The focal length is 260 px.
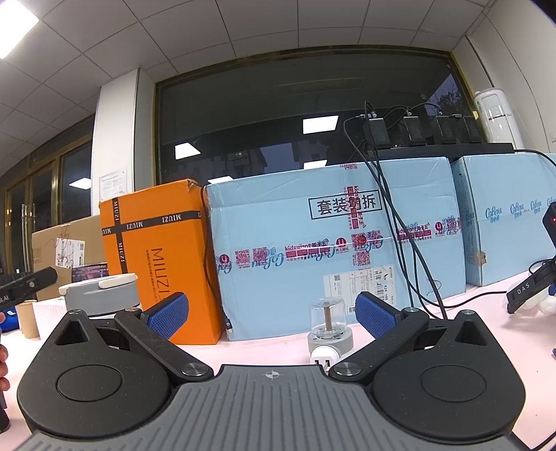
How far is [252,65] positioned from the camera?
7.211ft

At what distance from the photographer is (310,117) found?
2369 millimetres

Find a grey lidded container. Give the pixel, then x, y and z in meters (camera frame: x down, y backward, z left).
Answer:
(103, 295), at (0.053, -0.182, 0.141)

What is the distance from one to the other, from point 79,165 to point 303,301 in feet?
10.591

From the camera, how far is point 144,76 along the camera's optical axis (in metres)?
1.968

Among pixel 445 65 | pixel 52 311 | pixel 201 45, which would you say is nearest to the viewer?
pixel 52 311

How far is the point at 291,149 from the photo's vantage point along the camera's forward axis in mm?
2438

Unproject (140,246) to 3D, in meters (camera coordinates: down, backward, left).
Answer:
(0.024, -0.424, 0.232)

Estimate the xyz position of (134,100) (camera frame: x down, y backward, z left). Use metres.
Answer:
(-1.163, -1.851, 1.194)

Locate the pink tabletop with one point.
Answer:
(503, 332)

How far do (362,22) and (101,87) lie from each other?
2.561m

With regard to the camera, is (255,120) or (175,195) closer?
(175,195)

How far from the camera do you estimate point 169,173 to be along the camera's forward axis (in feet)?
7.800

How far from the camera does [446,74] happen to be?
1.996 metres

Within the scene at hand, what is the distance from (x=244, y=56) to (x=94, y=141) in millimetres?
1622

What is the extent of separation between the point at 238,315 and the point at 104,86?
106.19 inches

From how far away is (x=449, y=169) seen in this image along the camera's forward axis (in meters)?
0.417

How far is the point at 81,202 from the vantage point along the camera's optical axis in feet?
7.994

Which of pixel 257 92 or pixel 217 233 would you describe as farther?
pixel 257 92
